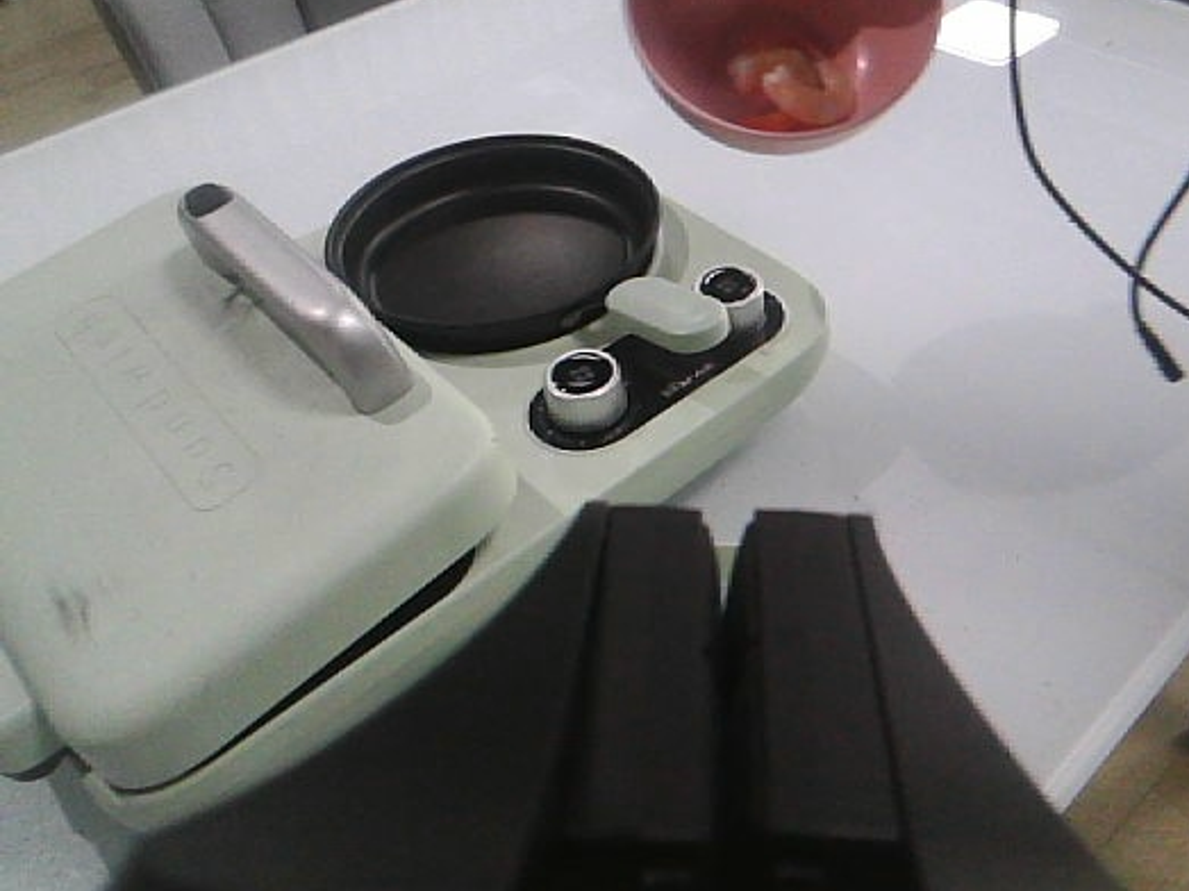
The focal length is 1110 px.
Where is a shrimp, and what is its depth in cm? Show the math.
Pixel: (810, 92)
Endpoints: (737, 89), (853, 89)
Apparent size = 853 - 737 = 116 px
Physical size ≈ 4.8 cm
Distance = focal length · physical size / apparent size = 1110 · 4.8 / 116 = 45.9 cm
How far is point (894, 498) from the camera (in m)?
0.512
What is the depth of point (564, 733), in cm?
7.6
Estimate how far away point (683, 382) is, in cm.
48.9
